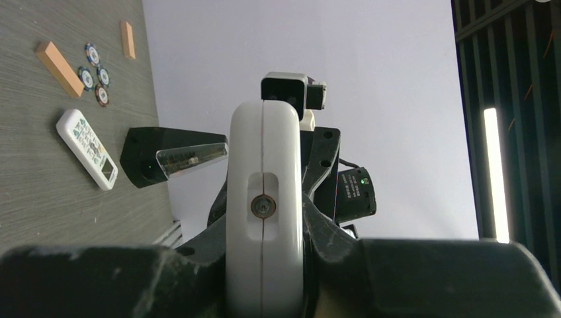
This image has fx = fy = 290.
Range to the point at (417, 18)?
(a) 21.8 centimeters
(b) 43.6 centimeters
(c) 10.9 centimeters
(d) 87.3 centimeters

d

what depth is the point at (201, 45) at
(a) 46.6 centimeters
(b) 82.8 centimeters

b

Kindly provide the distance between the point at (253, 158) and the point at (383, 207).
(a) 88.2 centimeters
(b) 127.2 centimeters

a

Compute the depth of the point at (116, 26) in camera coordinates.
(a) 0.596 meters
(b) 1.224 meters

a

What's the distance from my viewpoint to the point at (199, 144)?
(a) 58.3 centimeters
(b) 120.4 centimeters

a

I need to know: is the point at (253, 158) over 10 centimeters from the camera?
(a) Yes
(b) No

b

